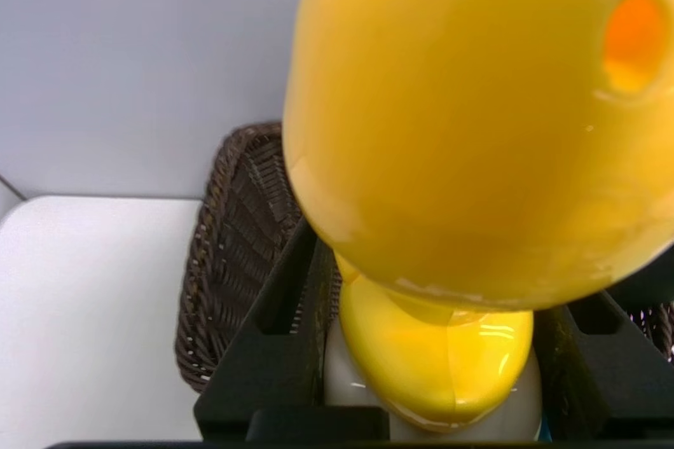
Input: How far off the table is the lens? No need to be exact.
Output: around 33 cm
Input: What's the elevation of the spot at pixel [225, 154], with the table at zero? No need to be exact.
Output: around 11 cm
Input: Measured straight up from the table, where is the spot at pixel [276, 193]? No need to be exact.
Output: around 6 cm
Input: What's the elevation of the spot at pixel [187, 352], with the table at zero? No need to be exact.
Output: around 10 cm
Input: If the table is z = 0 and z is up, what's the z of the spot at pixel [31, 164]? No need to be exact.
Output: around 5 cm
